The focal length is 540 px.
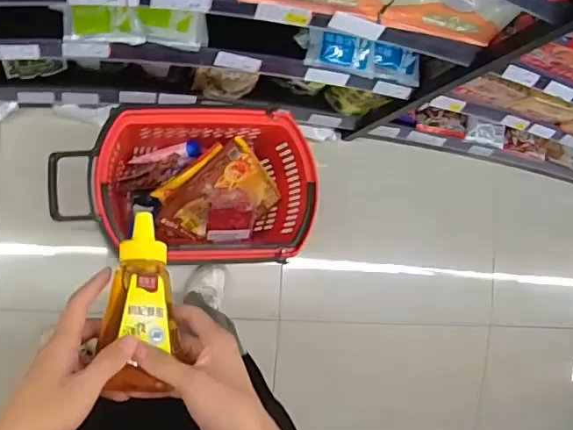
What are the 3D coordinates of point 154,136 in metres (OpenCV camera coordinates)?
(-0.284, -0.174, 1.161)

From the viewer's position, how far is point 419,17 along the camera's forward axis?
0.879 m

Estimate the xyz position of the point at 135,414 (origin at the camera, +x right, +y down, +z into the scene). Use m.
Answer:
(-0.253, 0.348, 0.871)

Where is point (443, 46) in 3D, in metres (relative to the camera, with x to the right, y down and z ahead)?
(0.317, -0.313, 0.963)

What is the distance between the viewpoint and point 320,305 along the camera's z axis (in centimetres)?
149.5

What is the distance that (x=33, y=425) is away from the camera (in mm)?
335

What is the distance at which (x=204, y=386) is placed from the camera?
0.387m

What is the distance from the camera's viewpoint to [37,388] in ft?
1.125

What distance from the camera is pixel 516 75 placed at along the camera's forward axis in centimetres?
103.0

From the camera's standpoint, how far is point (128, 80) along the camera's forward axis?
1.305 m

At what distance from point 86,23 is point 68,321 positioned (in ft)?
2.423

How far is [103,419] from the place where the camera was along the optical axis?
0.838 meters

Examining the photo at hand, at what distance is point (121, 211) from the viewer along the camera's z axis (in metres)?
1.291
